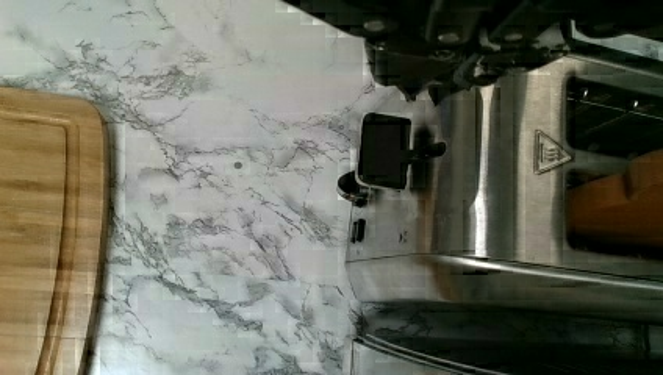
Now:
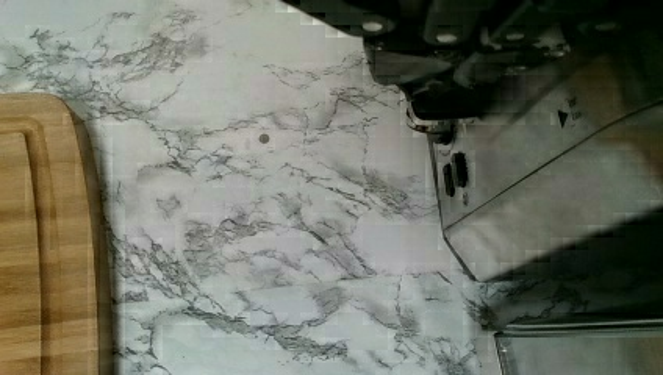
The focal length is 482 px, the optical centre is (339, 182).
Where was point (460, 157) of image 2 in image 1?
[362, 222]
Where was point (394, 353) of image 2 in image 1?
[293, 335]
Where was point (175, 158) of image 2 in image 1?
[170, 166]
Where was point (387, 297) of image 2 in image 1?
[297, 297]
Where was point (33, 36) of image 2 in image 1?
[79, 45]
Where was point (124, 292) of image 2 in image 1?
[115, 256]
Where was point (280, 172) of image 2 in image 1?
[244, 193]
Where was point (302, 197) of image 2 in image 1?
[255, 214]
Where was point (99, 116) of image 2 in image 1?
[119, 121]
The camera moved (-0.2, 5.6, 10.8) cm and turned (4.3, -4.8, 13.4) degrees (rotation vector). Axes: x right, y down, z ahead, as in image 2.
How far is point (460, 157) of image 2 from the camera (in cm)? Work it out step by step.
In image 1: (362, 222)
Lens distortion: small
With the camera's turn undone = (362, 222) rotated by (-4.3, 4.8, -13.4) degrees = (416, 248)
Shift in y = 248 − 157 = 91 px
Pixels from centre = 248 − 182 = 66 px
Depth = (focal length × move down − pixels from centre × move ahead) / shift = (482 × 5.6 − 66 × 10.8) / 91 = (2699.2 − 712.8) / 91 = 1986.4 / 91 = 21.8 cm
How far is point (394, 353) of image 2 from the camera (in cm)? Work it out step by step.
In image 1: (293, 335)
Lens distortion: small
With the camera's turn undone = (293, 335) rotated by (-4.3, 4.8, -13.4) degrees = (374, 377)
Shift in y = 377 − 353 = 24 px
Pixels from centre = 377 − 182 = 195 px
Depth = (focal length × move down − pixels from centre × move ahead) / shift = (482 × 5.6 − 195 × 10.8) / 24 = (2699.2 − 2106) / 24 = 593.2 / 24 = 24.7 cm
